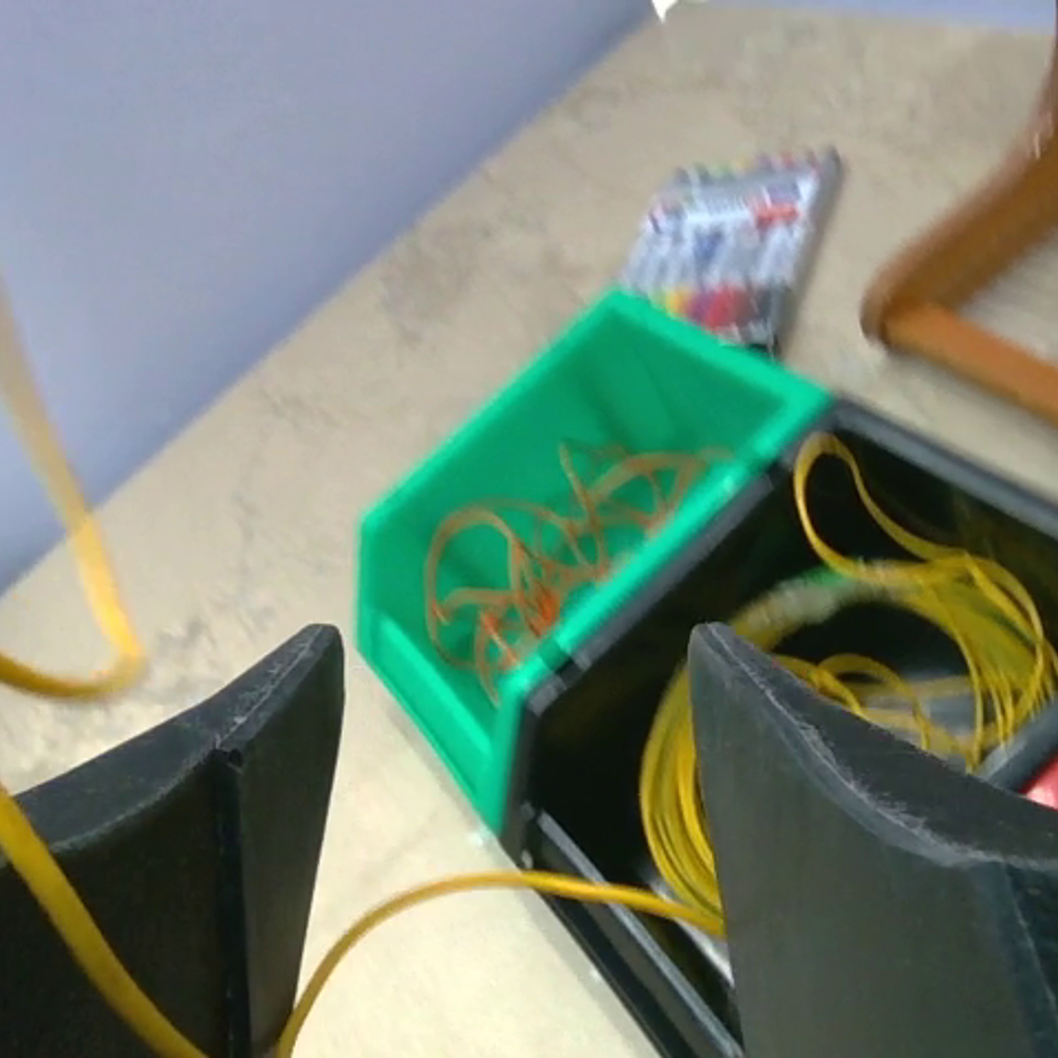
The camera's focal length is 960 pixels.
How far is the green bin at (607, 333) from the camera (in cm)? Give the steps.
Physical size ≈ 18.2 cm
Opposite edges: (406, 711), (697, 329)
Size in pixels = √((697 − 406)² + (711 − 329)²) = 480 px
Distance from the camera = focal length × physical size / size in pixels = 960 × 18.2 / 480 = 36.4 cm
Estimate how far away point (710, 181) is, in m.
0.52
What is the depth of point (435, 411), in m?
0.54
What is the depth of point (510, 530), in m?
0.36
